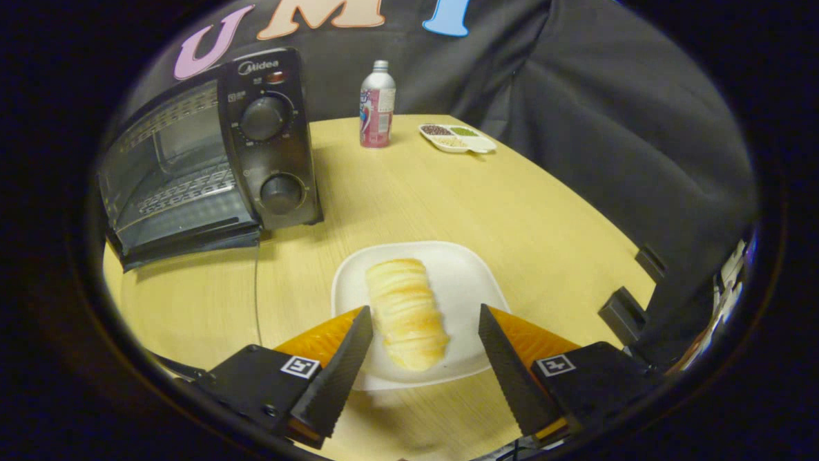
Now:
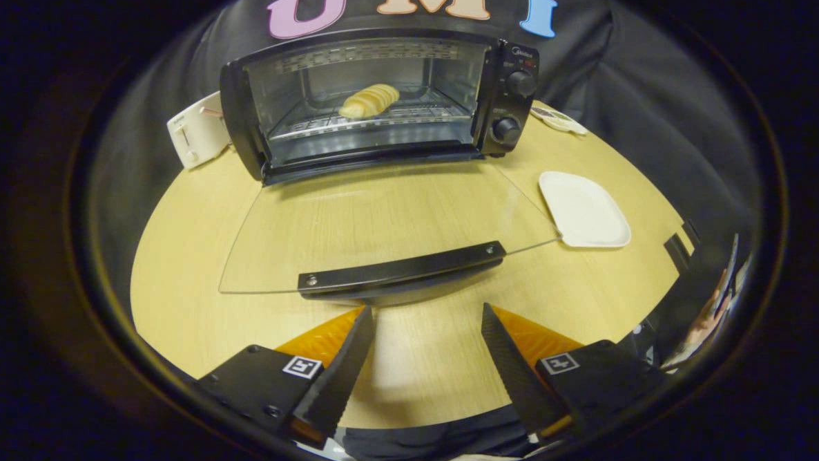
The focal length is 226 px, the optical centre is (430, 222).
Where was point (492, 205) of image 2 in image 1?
[269, 309]
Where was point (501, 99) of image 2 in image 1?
[250, 152]
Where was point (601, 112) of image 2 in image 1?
[528, 117]
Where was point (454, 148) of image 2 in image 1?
[232, 229]
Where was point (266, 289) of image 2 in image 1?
out of view
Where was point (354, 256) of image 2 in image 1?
[182, 348]
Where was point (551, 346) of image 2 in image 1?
on the gripper
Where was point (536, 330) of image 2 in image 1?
on the gripper
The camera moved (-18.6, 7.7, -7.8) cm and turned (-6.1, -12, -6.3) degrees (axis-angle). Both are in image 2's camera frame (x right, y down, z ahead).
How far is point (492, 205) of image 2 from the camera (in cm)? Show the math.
In image 1: (269, 309)
Lens distortion: too large to triangulate
Depth by eye ≈ 25.7 cm
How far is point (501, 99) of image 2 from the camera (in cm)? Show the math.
In image 1: (250, 152)
Lens distortion: too large to triangulate
Depth by eye ≈ 21.9 cm
